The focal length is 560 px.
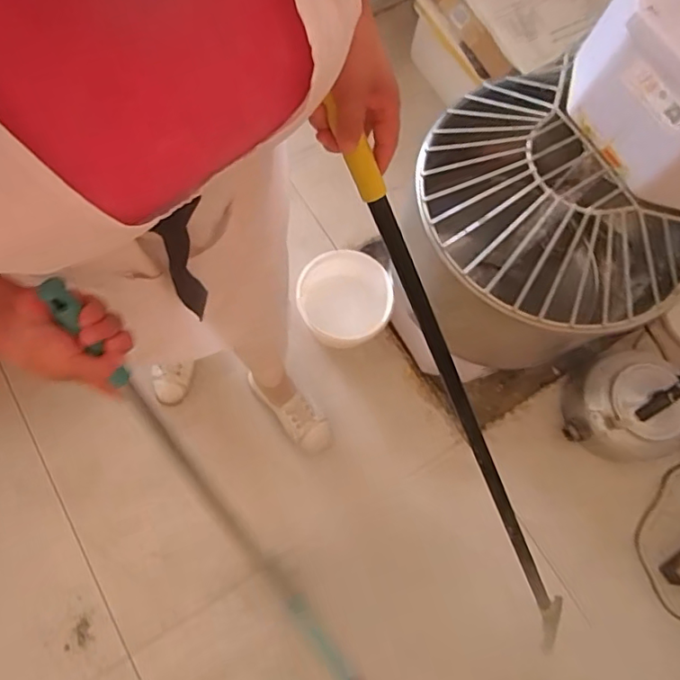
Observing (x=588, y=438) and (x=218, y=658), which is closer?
(x=218, y=658)

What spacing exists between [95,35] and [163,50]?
0.090 feet

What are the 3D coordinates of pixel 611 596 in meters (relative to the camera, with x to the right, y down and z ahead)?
(0.514, 0.489, 1.147)

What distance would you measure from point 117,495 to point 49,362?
80.2 centimetres

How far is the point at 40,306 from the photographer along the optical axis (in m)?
0.420

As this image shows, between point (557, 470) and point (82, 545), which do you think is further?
point (557, 470)

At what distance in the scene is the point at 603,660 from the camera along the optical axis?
109.2cm

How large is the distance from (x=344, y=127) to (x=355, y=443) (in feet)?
2.839

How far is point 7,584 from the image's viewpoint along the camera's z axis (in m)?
1.057

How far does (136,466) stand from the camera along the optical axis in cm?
115.3

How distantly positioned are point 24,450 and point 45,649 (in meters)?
0.378

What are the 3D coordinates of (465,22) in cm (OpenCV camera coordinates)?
(27.8, -71.2, 124.3)

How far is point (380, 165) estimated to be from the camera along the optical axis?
1.576 feet

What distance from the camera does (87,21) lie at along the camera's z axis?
0.199 metres

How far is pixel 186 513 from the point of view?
1.138 meters

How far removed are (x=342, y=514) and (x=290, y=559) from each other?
136 mm

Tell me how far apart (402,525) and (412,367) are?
333 mm

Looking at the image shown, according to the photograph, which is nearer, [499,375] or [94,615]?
[94,615]

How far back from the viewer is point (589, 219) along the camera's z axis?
28.22 inches

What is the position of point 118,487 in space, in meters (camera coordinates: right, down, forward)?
(-0.464, 0.305, 1.138)

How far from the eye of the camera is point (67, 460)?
112.8 cm
